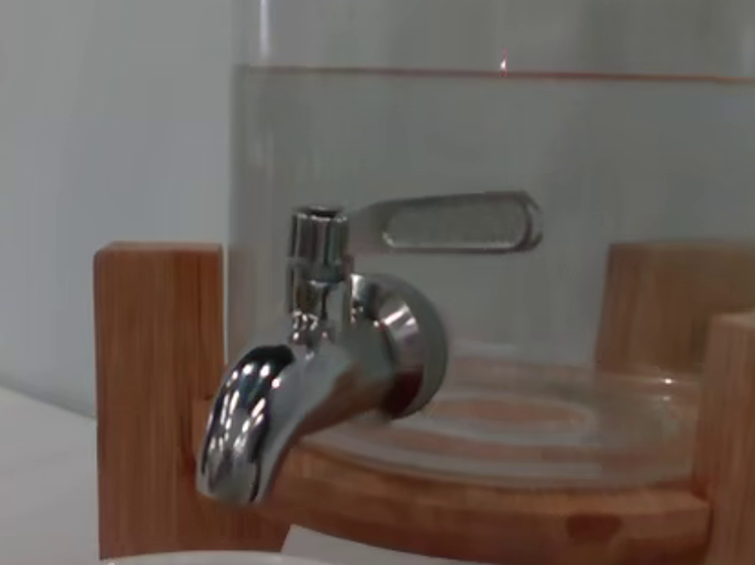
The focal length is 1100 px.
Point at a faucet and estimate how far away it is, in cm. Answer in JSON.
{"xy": [360, 345], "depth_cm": 22.3}
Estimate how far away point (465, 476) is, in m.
0.241
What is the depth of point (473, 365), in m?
0.242
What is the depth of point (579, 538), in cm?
22.9
